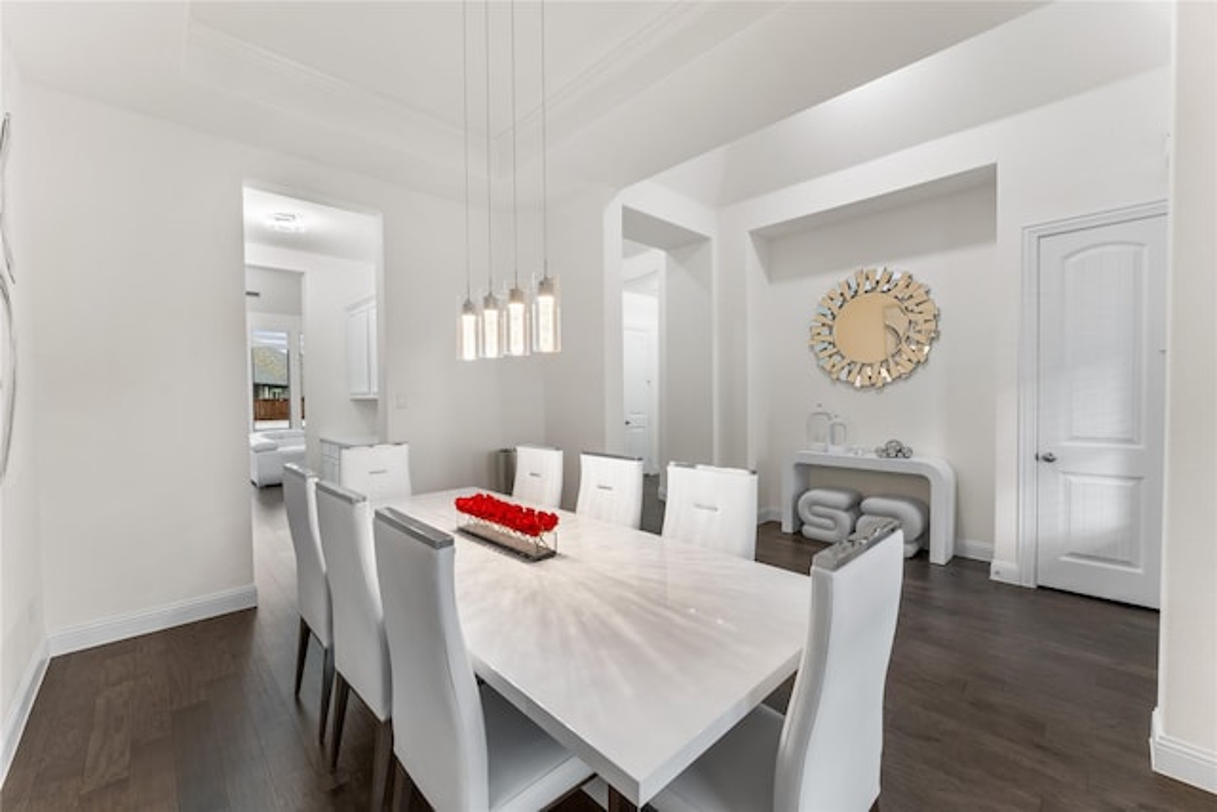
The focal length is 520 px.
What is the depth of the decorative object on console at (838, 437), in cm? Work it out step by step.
Edges: (838, 416), (839, 454)
True span ≈ 32.4 cm
Span in the image = √((839 - 838)² + (454 - 416)²) = 38 px
Depth = focal length · true span / span in the image = 520 · 32.4 / 38 = 443.4 cm
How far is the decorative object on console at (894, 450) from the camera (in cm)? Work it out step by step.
Edges: (874, 452), (913, 452)
True span ≈ 29.5 cm
Span in the image = 913 - 874 = 39 px
Depth = focal length · true span / span in the image = 520 · 29.5 / 39 = 393.3 cm
